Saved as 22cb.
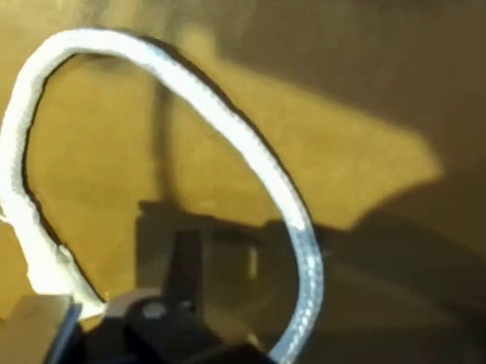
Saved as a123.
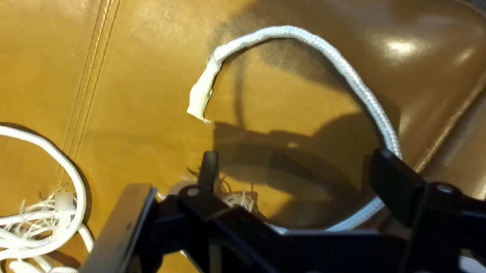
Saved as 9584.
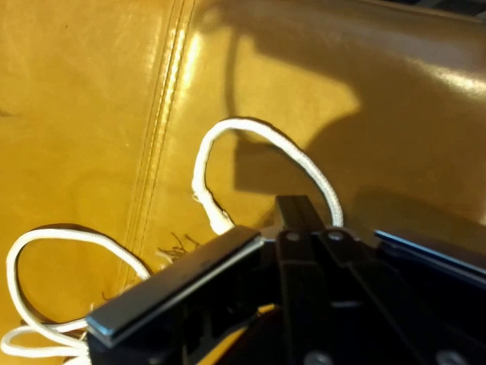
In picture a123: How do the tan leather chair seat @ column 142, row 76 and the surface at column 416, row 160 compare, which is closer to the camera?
The surface at column 416, row 160.

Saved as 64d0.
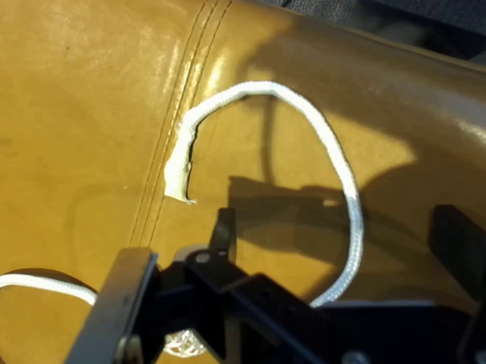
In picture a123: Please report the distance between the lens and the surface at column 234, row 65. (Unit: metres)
~0.202 metres.

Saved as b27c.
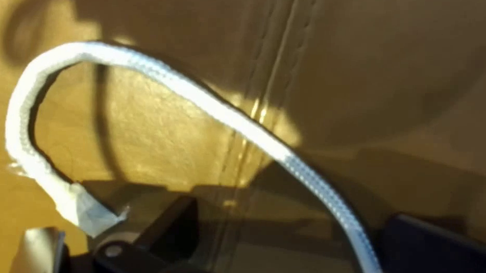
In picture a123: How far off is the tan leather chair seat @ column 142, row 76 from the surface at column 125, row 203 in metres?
~0.131 metres.

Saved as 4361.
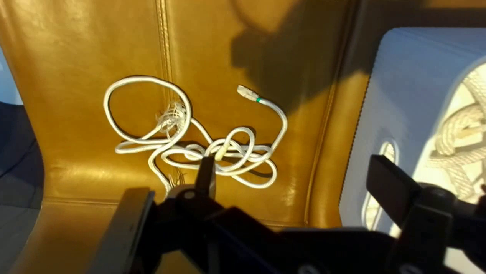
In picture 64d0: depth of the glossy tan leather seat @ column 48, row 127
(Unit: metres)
~0.227 metres.

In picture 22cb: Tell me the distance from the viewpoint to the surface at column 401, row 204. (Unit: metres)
~0.164 metres.

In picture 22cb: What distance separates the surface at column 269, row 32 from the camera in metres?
~0.162 metres.

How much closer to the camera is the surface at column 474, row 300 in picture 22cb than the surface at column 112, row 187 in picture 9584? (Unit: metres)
0.095 metres.

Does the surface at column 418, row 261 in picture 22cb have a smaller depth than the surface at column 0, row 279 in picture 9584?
Yes.

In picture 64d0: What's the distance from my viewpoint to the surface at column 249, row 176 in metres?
~0.195 metres.

